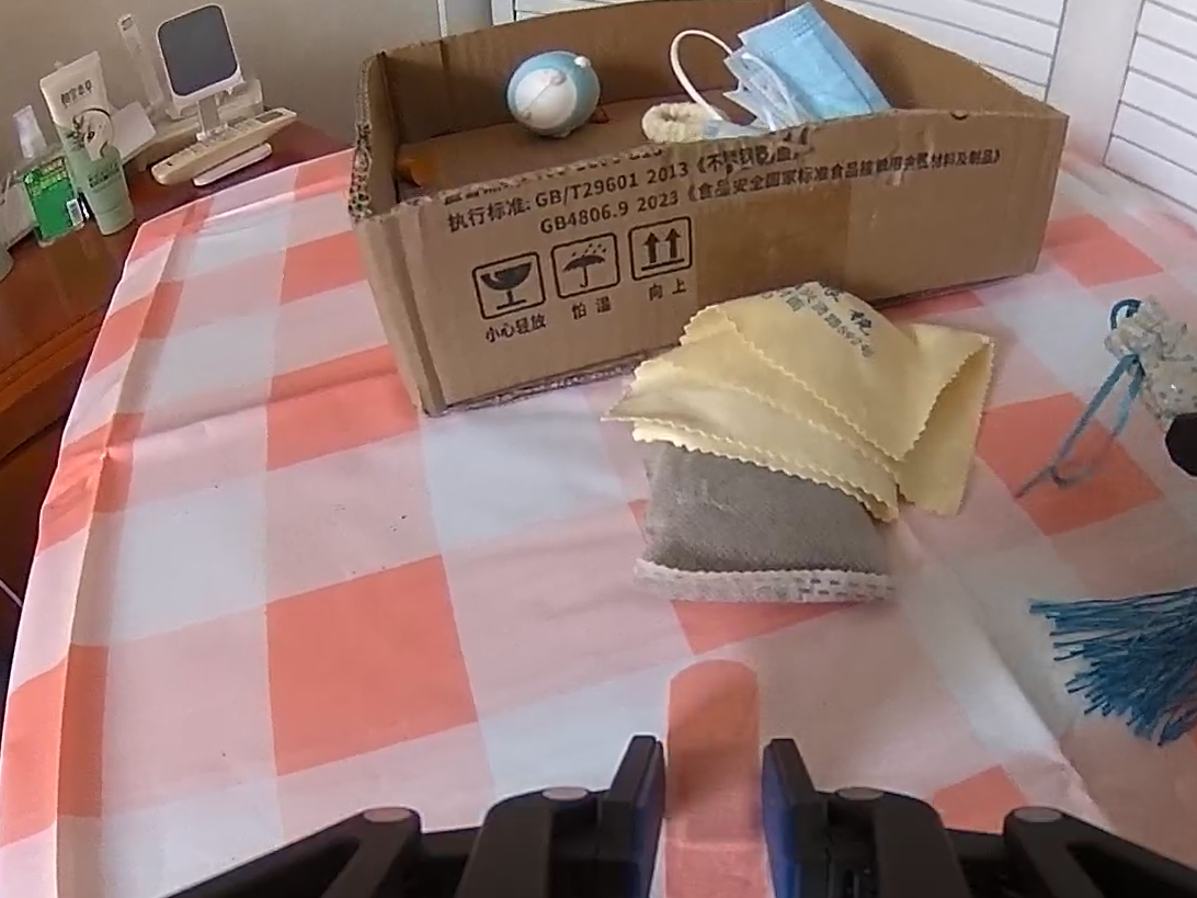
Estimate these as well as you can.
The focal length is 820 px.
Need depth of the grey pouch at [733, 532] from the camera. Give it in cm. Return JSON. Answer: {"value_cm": 20.6}
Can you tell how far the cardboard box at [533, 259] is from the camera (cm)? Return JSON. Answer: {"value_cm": 22.2}
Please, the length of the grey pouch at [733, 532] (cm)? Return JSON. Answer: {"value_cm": 6.2}
